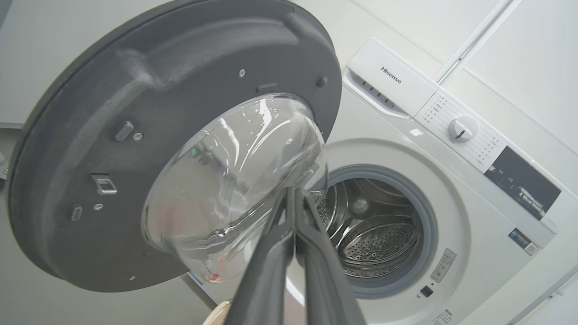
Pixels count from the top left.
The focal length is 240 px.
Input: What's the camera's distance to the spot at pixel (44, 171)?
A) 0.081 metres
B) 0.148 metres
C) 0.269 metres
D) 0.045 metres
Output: B
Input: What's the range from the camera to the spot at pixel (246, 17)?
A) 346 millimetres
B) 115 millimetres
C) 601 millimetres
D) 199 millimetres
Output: D
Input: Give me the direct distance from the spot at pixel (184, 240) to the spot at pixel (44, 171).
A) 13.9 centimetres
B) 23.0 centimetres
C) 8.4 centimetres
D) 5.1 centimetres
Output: A
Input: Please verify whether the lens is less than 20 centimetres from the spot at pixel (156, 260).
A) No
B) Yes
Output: A
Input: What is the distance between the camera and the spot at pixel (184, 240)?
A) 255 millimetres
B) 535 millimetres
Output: A
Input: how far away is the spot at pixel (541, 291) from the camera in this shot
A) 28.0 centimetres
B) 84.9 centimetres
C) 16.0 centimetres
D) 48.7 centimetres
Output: B
